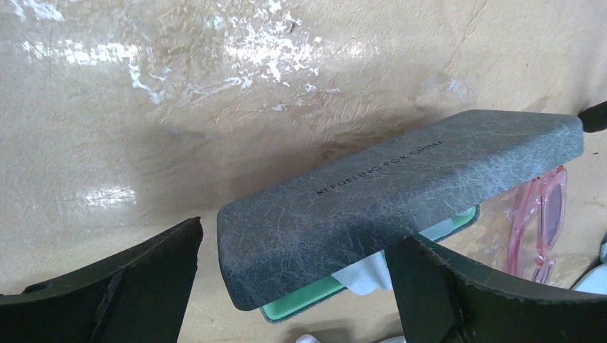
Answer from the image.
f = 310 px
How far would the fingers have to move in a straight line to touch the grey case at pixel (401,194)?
5.8 centimeters.
